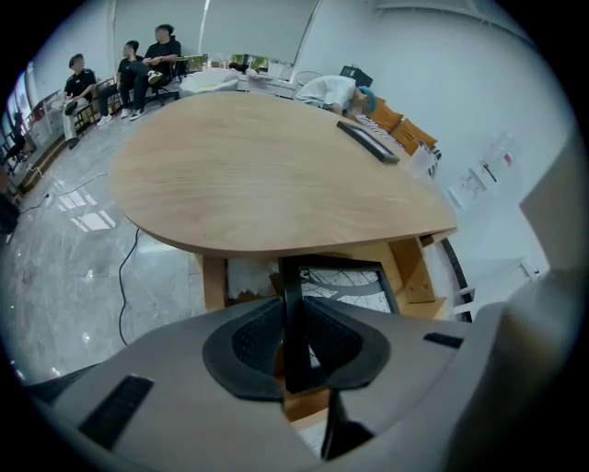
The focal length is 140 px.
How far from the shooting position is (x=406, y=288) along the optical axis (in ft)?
0.737

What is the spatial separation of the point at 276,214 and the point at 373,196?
12.6cm

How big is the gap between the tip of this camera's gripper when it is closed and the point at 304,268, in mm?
23

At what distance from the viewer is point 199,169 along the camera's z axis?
9.9cm

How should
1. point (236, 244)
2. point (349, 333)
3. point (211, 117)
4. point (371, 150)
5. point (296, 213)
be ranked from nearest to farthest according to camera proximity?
point (349, 333) → point (236, 244) → point (296, 213) → point (211, 117) → point (371, 150)

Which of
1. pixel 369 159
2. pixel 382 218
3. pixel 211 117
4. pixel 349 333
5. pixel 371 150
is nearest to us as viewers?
pixel 349 333

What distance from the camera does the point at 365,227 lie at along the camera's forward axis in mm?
119

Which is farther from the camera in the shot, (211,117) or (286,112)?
(286,112)

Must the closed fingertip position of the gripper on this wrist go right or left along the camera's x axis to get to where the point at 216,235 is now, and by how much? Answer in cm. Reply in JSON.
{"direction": "left", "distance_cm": 5.3}

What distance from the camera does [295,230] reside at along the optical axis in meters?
0.095

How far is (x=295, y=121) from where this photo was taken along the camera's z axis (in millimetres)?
222

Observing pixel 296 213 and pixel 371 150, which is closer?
pixel 296 213

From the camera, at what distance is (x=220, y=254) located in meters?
0.077

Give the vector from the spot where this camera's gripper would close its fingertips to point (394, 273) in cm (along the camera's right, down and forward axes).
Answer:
(20.0, 3.2, 12.8)

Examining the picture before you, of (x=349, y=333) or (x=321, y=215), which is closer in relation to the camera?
(x=349, y=333)

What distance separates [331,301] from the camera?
0.090 meters

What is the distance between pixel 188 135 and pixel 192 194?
10.5 centimetres

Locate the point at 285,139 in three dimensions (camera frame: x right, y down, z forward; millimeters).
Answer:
(-8, -122, 165)

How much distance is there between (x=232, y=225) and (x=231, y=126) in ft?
0.520

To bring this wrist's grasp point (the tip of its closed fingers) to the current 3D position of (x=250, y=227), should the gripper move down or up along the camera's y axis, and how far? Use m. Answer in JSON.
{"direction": "up", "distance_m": 0.056}

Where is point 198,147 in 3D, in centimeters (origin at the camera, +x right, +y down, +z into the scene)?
(-9.7, -8.7, 11.4)

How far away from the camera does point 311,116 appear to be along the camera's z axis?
0.275 m

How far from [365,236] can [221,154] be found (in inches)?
6.08

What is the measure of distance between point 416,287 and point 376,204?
211mm

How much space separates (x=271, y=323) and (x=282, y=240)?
5.9 cm

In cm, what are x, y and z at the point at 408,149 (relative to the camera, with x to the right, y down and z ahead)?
(98.7, -69.4, 86.7)

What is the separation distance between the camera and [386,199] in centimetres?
16.2
